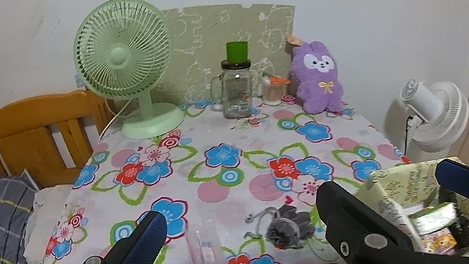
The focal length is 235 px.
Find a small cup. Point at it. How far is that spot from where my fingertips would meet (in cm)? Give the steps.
Where the fingertips would meet: at (262, 207), depth ≈ 13.1 cm
Small cup: at (273, 92), depth ≈ 63.3 cm
Ahead = object depth - fingertip depth = 63.3 - 13.1 = 50.2 cm
Right of the fingertips ≈ 3.0 cm
Down from the fingertips ≈ -18.4 cm
Straight-line distance = √(ahead² + right² + down²) = √(50.2² + 3.0² + (-18.4)²) = 53.5 cm
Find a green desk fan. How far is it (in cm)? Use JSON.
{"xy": [127, 63], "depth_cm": 36.9}
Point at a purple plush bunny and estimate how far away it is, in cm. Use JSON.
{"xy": [317, 78], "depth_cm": 59.2}
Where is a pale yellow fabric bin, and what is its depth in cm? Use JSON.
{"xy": [446, 211], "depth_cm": 19.4}
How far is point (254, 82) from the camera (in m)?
0.69
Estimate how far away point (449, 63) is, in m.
0.79
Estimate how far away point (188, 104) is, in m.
0.67
